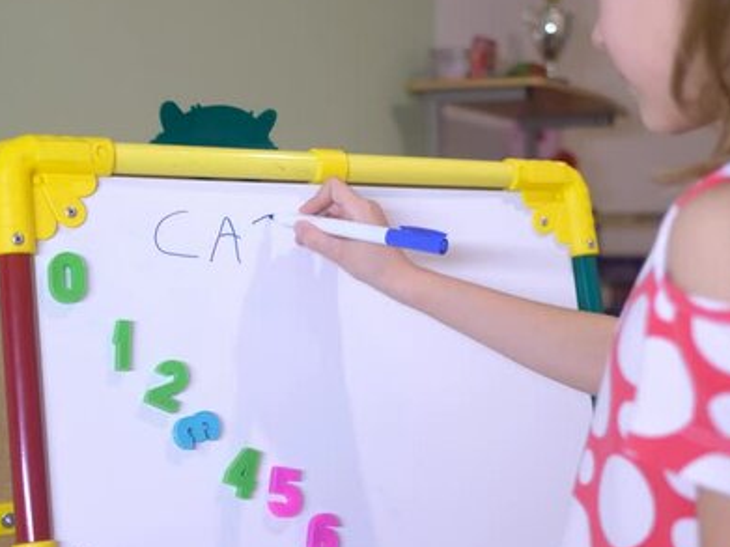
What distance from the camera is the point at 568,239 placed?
1209mm

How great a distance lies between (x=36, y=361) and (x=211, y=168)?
231 mm

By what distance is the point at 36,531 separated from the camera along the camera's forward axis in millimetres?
862

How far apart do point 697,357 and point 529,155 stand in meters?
2.62

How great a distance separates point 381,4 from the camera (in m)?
2.52

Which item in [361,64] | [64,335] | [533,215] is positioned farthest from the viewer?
[361,64]

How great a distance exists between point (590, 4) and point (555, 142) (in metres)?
0.43

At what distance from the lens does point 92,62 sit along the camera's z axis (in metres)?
1.81

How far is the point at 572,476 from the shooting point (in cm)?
115

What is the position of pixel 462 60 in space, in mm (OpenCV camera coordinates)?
(233, -510, 2613)

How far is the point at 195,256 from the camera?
0.98 metres

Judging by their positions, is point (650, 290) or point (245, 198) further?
point (245, 198)

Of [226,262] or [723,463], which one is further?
[226,262]

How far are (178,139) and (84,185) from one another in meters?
0.15

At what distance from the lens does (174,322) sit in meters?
0.96

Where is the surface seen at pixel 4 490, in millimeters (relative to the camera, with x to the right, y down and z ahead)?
(-301, 181, 931)

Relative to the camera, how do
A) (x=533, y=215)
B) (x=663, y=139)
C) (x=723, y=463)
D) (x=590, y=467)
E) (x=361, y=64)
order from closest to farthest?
1. (x=723, y=463)
2. (x=590, y=467)
3. (x=533, y=215)
4. (x=361, y=64)
5. (x=663, y=139)

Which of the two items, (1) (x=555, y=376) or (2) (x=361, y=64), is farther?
(2) (x=361, y=64)

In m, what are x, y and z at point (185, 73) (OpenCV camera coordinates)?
(-0.32, -0.36, 1.97)

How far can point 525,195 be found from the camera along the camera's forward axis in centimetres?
119

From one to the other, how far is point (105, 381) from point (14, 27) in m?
0.94

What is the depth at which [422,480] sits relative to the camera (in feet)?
3.47

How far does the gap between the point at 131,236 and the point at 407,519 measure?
14.6 inches
